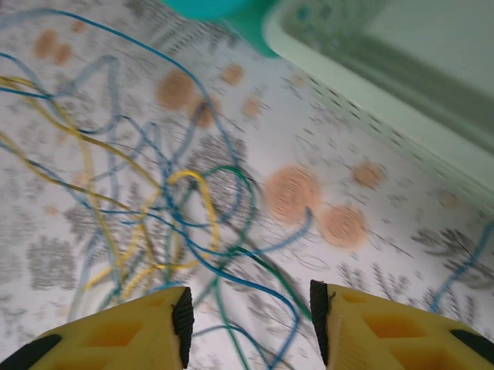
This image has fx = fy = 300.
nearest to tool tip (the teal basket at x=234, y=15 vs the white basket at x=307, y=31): the teal basket
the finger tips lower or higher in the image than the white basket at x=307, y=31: lower
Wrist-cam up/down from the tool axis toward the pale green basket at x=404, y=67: up
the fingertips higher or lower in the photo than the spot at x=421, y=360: higher
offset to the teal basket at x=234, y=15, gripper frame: 0.3 inches left, then 3.3 inches up, then 3.9 inches forward
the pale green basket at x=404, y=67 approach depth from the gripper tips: 5.9 inches
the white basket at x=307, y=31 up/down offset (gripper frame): 3.1 inches up
